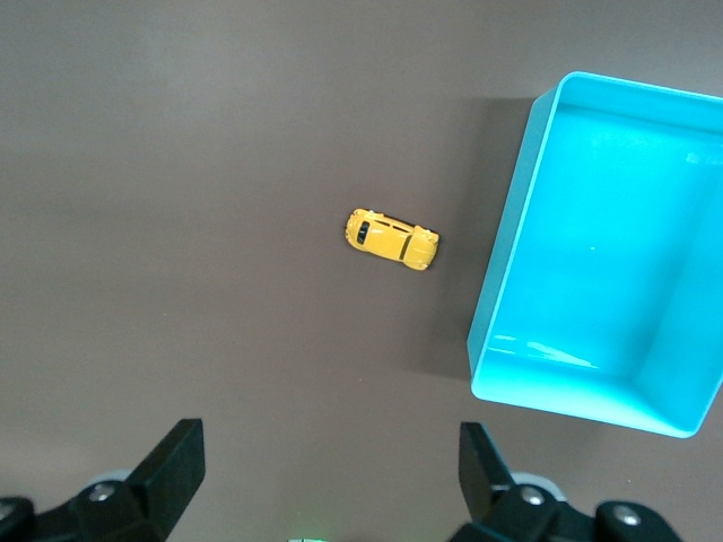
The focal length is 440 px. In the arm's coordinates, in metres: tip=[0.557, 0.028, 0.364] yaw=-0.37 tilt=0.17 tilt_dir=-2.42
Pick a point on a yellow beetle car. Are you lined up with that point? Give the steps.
Yellow beetle car: pixel (377, 234)
Spot straight below the gripper: (374, 247)
Offset right in the picture ≈ 0.004 m
Offset up in the picture ≈ 0.015 m
Picture right, in the arm's axes = (cos(yaw), sin(yaw)) = (cos(-0.37), sin(-0.37)) = (0.932, -0.362)
Picture up, in the arm's axes = (-sin(yaw), cos(yaw)) = (0.362, 0.932)
Move = offset right × picture right + offset up × picture up = 0.004 × (0.932, -0.362) + 0.015 × (0.362, 0.932) = (0.009, 0.013) m
Goal = tip + move = (0.557, 0.028) + (0.009, 0.013) = (0.566, 0.041) m
Distance to move = √(0.009² + 0.013²) = 0.016 m
Lined up (within 0.02 m)? 0.016 < 0.02, so yes
